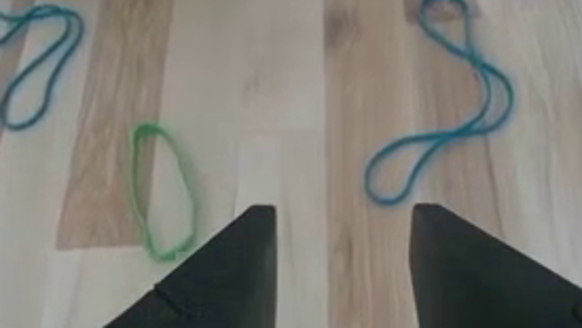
[INFO] pixel [66, 248] depth from viewpoint: 34 cm.
[INFO] pixel [269, 153] depth value: 34 cm.
[INFO] camera-to-pixel [130, 257] distance: 33 cm.
[INFO] pixel [231, 3] camera range: 39 cm.
[INFO] pixel [574, 314] z-depth: 7 cm.
[INFO] pixel [508, 214] depth: 31 cm.
